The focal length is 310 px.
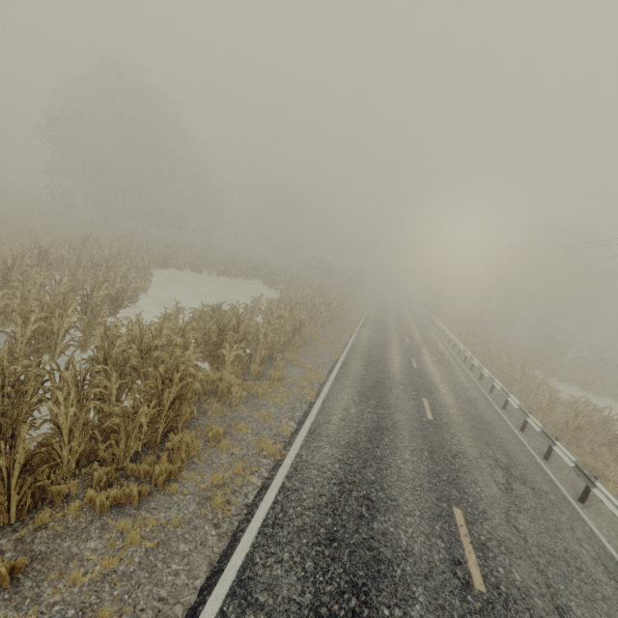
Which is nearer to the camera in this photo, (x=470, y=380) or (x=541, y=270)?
(x=470, y=380)

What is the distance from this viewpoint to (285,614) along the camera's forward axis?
152 inches

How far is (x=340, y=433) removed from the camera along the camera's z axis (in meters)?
8.20

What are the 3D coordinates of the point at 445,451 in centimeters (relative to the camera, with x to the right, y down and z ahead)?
(384, 400, 869)

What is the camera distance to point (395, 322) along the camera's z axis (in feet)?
96.6

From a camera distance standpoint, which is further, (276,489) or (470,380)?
(470,380)

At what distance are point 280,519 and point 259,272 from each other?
1175 inches

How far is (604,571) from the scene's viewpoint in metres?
6.12

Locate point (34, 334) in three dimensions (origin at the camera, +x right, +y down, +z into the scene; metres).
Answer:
(-6.74, 0.63, 7.59)

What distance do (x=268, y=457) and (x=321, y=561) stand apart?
2478 mm

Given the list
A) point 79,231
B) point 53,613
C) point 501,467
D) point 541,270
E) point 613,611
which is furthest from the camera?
point 541,270

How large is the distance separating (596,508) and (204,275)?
2857 centimetres

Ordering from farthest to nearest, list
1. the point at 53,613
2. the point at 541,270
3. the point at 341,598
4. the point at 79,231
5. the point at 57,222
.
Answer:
the point at 541,270, the point at 57,222, the point at 79,231, the point at 341,598, the point at 53,613

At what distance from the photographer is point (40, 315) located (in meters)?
7.79

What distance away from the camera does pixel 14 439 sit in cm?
415

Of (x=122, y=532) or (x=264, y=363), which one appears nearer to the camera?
(x=122, y=532)

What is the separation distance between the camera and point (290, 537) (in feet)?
16.1

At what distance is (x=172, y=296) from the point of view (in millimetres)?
19906

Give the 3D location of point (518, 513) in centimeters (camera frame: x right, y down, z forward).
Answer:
(473, 462, 700)
